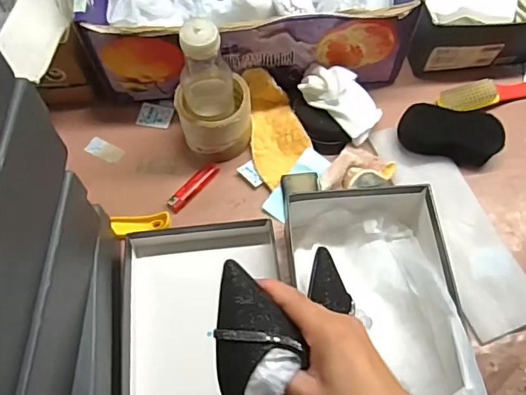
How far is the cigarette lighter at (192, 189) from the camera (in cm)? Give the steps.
Edges: (168, 210), (216, 164)
Real size ≈ 8.3 cm
Size in the image = sqrt((216 - 168)^2 + (210 - 164)^2) = 66 px
Focal length ≈ 500 px
Distance from the camera = focal length * real size / size in the image = 500 * 8.3 / 66 = 62.9 cm
